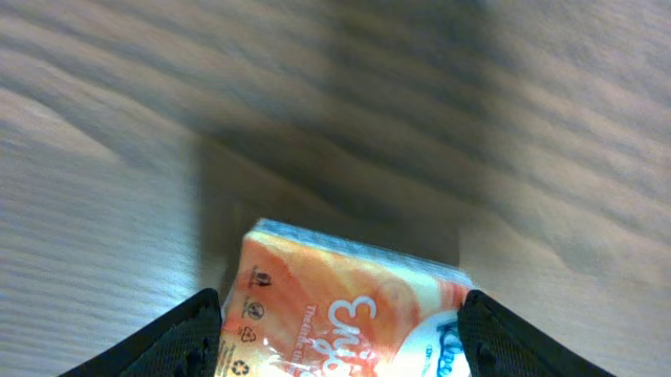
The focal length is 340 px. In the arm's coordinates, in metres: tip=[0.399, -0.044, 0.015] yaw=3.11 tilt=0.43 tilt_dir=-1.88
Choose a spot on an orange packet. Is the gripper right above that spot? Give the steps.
Orange packet: at (341, 307)
Where the gripper would land: (334, 309)
Error right in the picture ≈ 0.002 m
Error up in the picture ≈ 0.001 m
Picture right, in the arm's axes = (cos(yaw), sin(yaw)) = (cos(3.11), sin(3.11)) = (-1.000, 0.032)
Picture up, in the arm's axes = (-sin(yaw), cos(yaw)) = (-0.032, -1.000)
Move = error right × picture right + error up × picture up = 0.002 × (-1.000, 0.032) + 0.001 × (-0.032, -1.000) = (-0.002, -0.001) m
Target = tip + move = (0.399, -0.044) + (-0.002, -0.001) = (0.397, -0.045) m
Length of the move = √((-0.002)² + (-0.001)²) = 0.002 m
Lined up (within 0.02 m)? 0.002 < 0.02, so yes
